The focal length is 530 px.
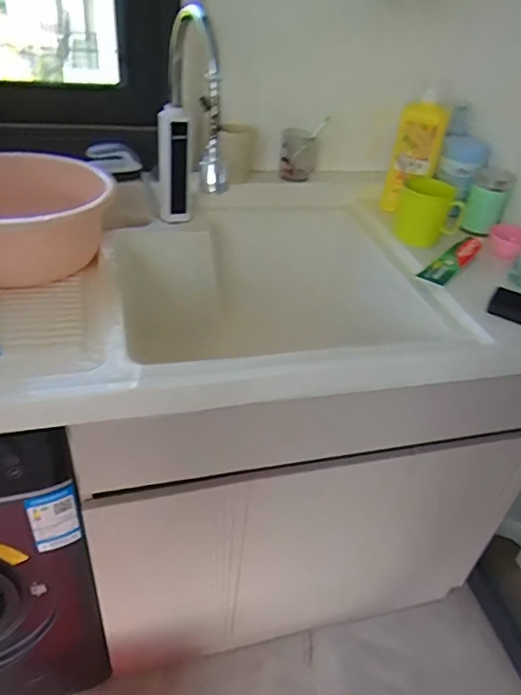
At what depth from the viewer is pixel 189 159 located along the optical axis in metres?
1.033

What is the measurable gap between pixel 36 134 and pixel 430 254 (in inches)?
32.10

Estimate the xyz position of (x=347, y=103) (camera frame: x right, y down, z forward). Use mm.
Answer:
(182, -508, 1114)

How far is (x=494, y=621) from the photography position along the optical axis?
1413mm

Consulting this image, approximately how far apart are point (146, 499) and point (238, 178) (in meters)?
0.706

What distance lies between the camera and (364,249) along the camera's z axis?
3.801ft

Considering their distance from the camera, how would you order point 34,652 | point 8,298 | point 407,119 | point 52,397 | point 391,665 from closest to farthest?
point 52,397 < point 8,298 < point 407,119 < point 34,652 < point 391,665

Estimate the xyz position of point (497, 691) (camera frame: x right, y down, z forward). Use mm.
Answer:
(578, 838, 1302)

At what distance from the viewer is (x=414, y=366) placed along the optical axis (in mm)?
818

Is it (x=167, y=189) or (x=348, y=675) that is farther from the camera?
(x=348, y=675)

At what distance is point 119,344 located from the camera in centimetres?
74.3

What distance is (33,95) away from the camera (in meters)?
1.043

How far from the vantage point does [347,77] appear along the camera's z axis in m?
1.052

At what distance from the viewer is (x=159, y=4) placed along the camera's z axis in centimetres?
102.1

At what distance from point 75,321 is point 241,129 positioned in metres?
0.557

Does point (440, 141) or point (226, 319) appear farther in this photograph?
point (226, 319)

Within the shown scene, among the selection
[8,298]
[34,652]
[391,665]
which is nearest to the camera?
[8,298]

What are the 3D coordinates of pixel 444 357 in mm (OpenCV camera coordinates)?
(282, 16, 820)

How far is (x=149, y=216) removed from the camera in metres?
1.040

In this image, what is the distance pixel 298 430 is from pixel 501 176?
674 millimetres

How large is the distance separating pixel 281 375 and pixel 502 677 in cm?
112.7

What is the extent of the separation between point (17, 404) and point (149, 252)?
1.575ft

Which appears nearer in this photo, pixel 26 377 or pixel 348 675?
pixel 26 377
